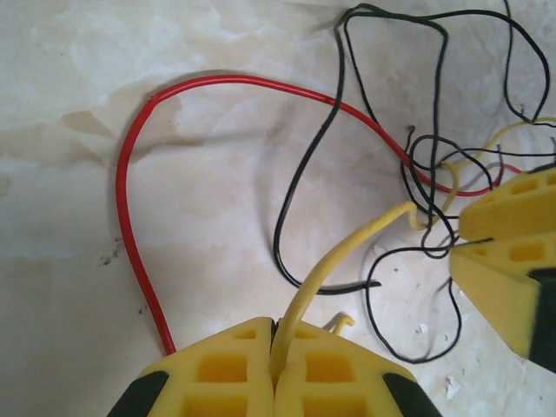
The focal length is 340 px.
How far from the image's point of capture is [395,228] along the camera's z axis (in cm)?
18.7

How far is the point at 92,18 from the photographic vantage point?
0.373 feet

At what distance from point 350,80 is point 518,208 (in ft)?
0.33

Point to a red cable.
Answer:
(122, 200)

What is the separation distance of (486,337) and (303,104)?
195 millimetres

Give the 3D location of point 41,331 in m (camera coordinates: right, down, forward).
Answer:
(-0.065, 0.034, 0.095)

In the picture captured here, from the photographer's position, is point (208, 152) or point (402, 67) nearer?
point (208, 152)

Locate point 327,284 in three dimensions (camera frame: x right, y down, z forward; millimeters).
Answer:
(25, 33, 155)

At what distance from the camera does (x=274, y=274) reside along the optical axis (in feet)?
0.46

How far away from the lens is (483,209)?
0.492ft

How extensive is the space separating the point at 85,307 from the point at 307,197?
97 mm

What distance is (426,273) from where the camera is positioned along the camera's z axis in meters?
0.20

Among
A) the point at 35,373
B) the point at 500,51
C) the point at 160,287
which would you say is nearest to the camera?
the point at 35,373

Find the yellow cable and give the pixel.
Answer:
(347, 248)

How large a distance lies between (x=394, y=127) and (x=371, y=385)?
17.0 cm

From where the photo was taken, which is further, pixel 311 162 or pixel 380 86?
pixel 380 86

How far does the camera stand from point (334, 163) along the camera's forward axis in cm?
16.8

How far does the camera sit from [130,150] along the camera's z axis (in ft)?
0.37

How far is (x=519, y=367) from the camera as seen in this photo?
24.3 centimetres
